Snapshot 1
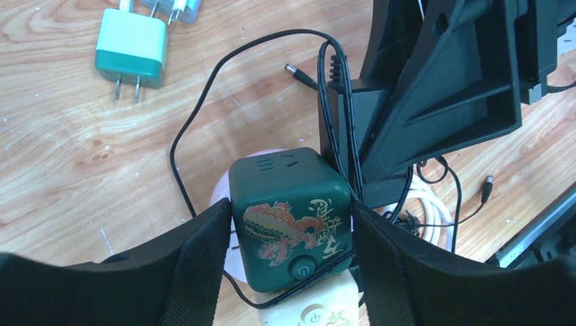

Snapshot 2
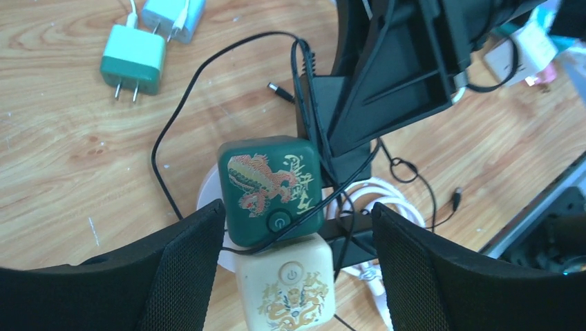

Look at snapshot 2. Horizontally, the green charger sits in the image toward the left.
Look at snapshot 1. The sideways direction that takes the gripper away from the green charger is right.
